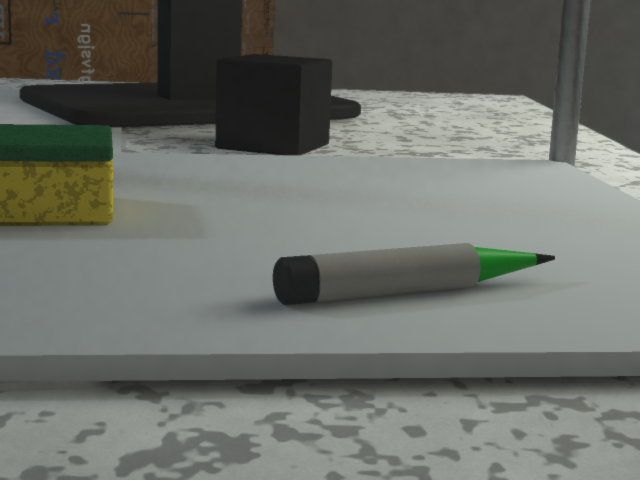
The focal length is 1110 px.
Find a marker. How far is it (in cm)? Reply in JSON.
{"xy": [393, 271], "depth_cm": 33.9}
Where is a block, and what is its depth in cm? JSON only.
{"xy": [273, 104], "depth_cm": 64.7}
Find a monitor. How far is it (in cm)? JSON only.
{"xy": [178, 75], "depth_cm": 78.8}
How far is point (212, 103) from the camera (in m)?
0.781
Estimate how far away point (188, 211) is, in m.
0.453
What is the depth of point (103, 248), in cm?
39.0
